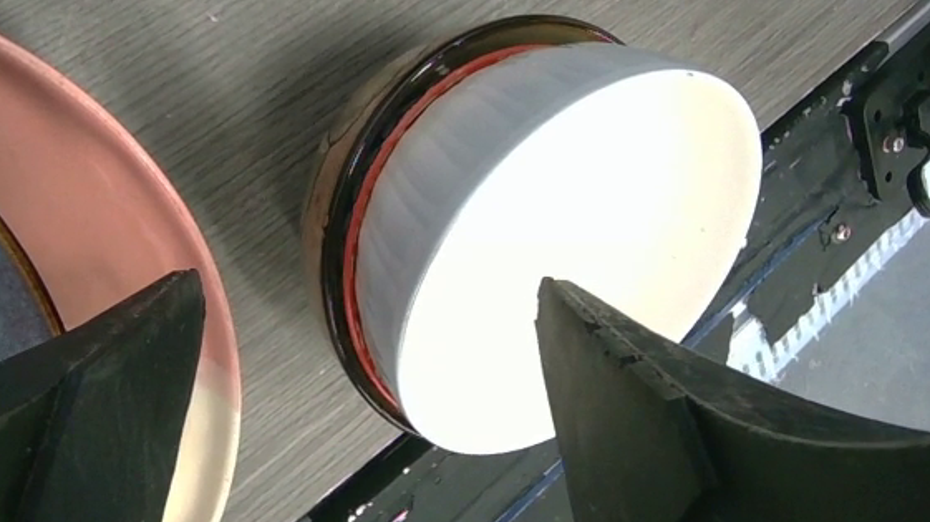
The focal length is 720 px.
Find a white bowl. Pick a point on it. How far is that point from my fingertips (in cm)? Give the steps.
Where the fingertips would meet: pixel (364, 286), depth ≈ 14.9 cm
White bowl: pixel (572, 171), depth ≈ 15.7 cm
Forward = object depth − fingertip depth = 15.7 − 14.9 = 0.8 cm
Right of the fingertips ≈ 4.5 cm
Down from the fingertips ≈ -2.4 cm
Straight-line distance = √(forward² + right² + down²) = √(0.8² + 4.5² + (-2.4)²) = 5.2 cm
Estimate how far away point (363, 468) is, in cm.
28.4
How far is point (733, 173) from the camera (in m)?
0.189
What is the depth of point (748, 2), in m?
0.325
